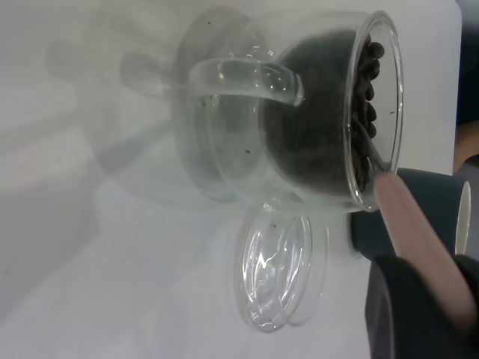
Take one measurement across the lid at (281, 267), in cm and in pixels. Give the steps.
Physical size ≈ 8.6 cm
Edges: (264, 330), (296, 213)
Size in the image = √((296 - 264)² + (330 - 213)²) = 121 px
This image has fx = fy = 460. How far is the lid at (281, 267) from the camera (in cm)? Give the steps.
Distance = focal length · physical size / size in the image = 460 · 8.6 / 121 = 32.7 cm
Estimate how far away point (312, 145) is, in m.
0.190
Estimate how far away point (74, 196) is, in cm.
17.8
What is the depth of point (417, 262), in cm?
11.7
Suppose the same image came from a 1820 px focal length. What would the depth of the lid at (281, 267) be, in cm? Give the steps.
Distance = focal length · physical size / size in the image = 1820 · 8.6 / 121 = 129.4 cm
